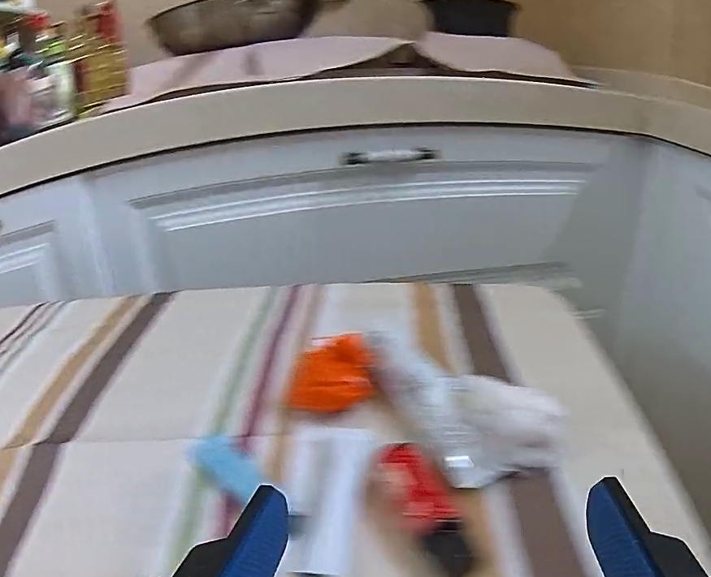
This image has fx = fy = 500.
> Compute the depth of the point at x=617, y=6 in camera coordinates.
80.1 cm
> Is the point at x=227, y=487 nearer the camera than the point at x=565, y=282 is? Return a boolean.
true
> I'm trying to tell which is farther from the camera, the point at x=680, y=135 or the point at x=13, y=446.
the point at x=680, y=135
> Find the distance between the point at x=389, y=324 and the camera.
38.0 cm
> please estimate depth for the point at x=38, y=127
62.8 cm
